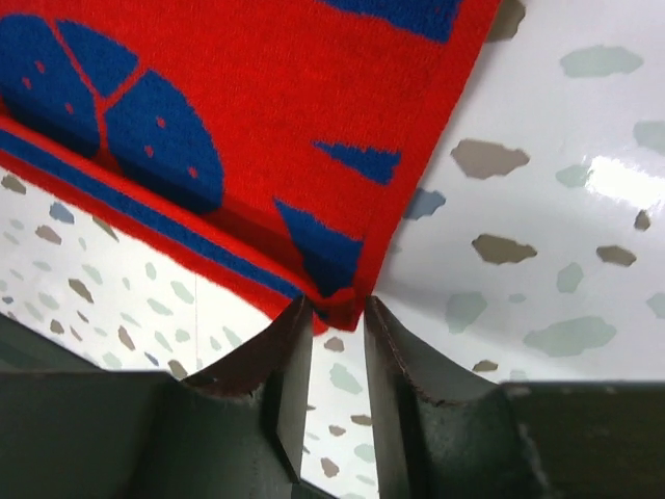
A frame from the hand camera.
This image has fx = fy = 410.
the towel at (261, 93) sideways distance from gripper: 2.4 cm to the left.
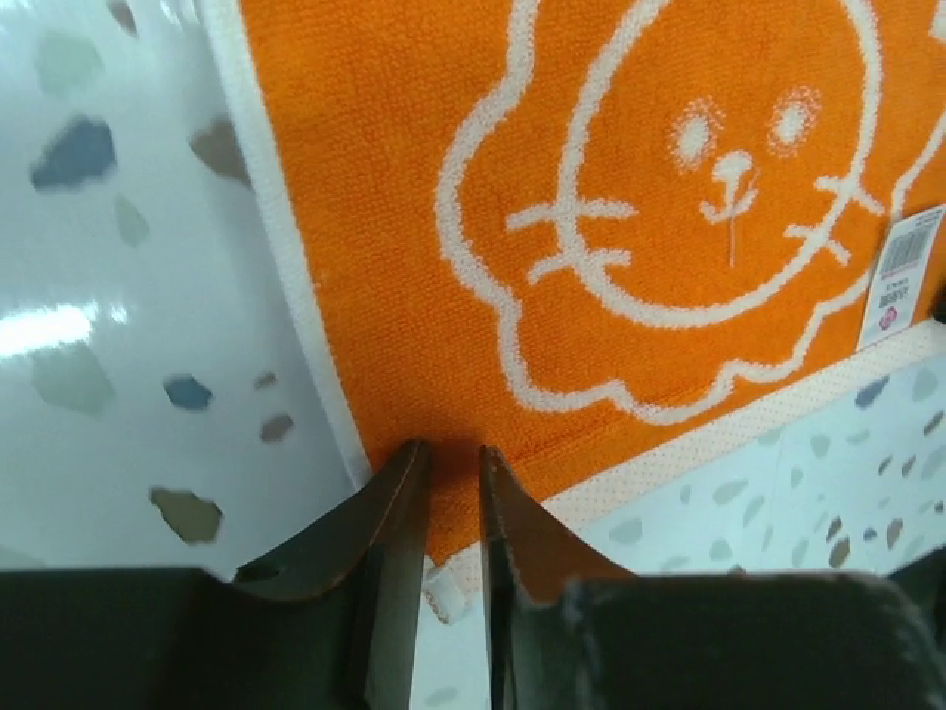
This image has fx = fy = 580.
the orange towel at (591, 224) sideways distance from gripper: 3.5 cm to the right.
